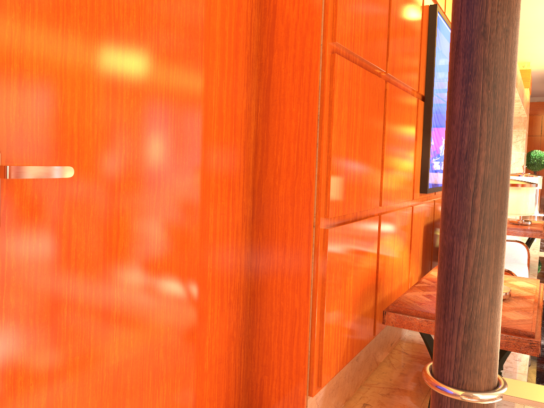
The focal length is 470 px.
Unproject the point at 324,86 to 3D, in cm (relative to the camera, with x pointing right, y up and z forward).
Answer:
(23, 44, 211)

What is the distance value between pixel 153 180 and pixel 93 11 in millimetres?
587

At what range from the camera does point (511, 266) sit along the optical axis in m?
4.60

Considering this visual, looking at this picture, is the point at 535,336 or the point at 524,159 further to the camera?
the point at 524,159

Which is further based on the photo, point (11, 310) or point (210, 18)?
point (210, 18)

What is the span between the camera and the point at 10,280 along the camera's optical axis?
1.26 meters

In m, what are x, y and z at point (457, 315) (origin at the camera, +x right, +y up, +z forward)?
(0.09, -0.06, 0.22)

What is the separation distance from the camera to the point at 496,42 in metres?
0.21

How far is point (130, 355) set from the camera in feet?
5.42

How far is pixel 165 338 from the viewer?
1803 mm

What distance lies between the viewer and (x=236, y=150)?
2.14m

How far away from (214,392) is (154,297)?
652 millimetres

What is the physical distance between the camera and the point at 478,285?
0.71ft

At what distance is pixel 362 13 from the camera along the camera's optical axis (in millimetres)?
2387

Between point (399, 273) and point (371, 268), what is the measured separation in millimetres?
665

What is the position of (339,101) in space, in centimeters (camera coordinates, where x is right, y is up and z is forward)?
(31, 39, 219)

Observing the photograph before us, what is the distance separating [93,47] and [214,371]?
144 centimetres

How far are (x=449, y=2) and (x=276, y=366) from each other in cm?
362

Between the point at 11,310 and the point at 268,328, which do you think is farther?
the point at 268,328

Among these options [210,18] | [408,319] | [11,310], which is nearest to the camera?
[11,310]

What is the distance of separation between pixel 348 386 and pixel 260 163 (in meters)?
1.39

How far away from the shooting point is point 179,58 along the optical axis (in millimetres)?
1784

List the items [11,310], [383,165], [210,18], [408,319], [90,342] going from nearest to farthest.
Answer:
1. [11,310]
2. [90,342]
3. [210,18]
4. [408,319]
5. [383,165]
